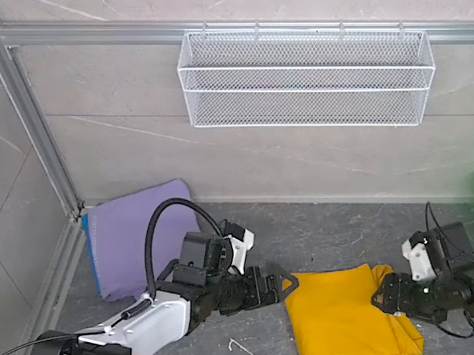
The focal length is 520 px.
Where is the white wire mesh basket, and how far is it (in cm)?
(222, 84), 90.0 cm
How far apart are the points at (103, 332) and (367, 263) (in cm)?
65.1
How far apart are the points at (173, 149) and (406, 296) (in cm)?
61.9
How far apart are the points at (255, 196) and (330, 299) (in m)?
0.36
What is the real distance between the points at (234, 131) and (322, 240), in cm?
30.5
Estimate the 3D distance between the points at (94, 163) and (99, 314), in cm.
35.2
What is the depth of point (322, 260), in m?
1.12
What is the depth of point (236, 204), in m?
1.23
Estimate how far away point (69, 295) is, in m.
1.07
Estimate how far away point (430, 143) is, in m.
1.14
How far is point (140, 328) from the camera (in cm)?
57.9
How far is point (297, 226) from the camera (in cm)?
119.0
